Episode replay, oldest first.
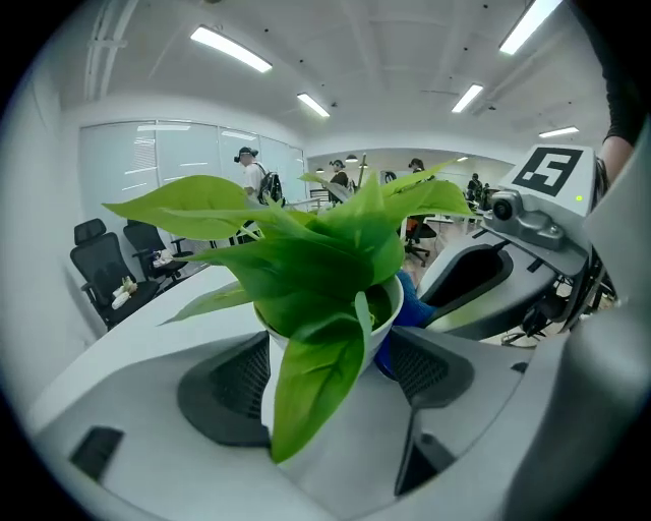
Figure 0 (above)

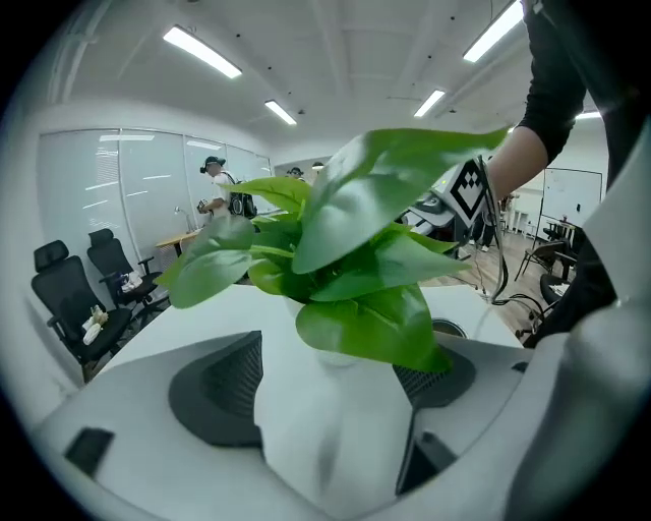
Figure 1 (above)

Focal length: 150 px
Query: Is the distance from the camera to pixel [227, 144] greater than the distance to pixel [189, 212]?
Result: Yes.
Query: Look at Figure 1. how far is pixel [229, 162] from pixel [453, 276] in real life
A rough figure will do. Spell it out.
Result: Four hundred forty-eight centimetres.
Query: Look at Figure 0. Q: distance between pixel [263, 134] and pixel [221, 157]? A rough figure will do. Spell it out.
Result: One hundred thirty-one centimetres.
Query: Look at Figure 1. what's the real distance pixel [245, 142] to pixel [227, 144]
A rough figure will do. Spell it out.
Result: Sixty-five centimetres.
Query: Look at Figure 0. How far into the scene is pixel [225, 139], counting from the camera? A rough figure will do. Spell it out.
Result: Two hundred two centimetres.
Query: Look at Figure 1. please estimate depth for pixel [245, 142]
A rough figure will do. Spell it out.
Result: Two hundred ninety-nine centimetres.
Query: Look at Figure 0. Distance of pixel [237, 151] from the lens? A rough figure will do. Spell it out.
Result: Two hundred thirty-two centimetres.
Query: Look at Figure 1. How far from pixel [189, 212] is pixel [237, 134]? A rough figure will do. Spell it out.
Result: Two hundred thirty centimetres.
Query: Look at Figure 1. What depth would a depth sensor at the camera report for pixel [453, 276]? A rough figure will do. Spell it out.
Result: One hundred sixty-one centimetres.
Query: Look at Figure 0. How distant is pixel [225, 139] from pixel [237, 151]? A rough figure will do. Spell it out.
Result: Thirty-three centimetres.
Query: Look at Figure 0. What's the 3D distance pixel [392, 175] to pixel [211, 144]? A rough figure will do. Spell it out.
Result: Two hundred eighty-six centimetres.
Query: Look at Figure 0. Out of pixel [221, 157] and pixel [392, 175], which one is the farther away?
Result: Pixel [221, 157].
